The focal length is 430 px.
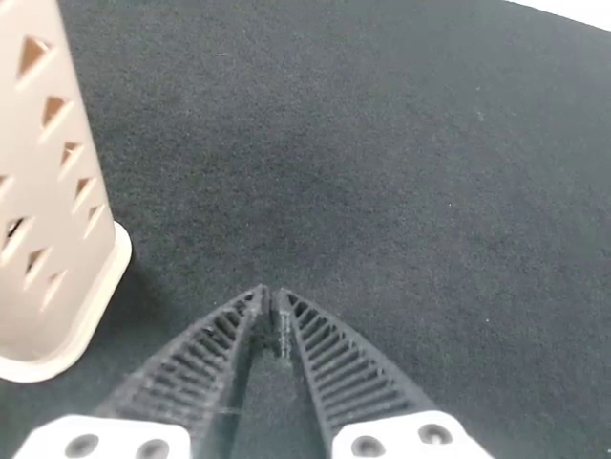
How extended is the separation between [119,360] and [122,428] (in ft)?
0.371

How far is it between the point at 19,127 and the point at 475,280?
0.710 ft

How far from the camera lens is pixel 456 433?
7.8 centimetres

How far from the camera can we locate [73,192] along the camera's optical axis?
5.20 inches

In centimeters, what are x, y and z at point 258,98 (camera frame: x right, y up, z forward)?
(-2.6, 7.7, 26.8)

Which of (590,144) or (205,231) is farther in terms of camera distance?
(590,144)

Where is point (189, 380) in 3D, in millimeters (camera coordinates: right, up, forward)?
(-24, -34, 93)

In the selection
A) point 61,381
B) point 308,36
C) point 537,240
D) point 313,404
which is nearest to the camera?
point 313,404

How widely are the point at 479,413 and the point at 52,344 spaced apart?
18.2cm

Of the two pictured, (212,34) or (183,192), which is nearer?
(183,192)

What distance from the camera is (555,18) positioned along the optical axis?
0.406 m

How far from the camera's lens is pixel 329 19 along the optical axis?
0.328 metres

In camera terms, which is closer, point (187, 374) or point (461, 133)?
point (187, 374)

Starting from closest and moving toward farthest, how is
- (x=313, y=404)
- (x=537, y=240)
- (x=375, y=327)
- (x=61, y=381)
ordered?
1. (x=313, y=404)
2. (x=61, y=381)
3. (x=375, y=327)
4. (x=537, y=240)

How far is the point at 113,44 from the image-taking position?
264mm

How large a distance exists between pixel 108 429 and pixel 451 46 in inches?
14.15

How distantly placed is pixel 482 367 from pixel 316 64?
8.39 inches

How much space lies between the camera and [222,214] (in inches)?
8.72

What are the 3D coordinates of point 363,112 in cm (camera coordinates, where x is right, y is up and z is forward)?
(4.2, 7.3, 28.5)

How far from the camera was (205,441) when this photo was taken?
80 mm

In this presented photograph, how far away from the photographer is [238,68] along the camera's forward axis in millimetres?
278

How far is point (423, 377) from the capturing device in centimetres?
20.1

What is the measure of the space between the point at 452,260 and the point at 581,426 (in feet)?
0.319
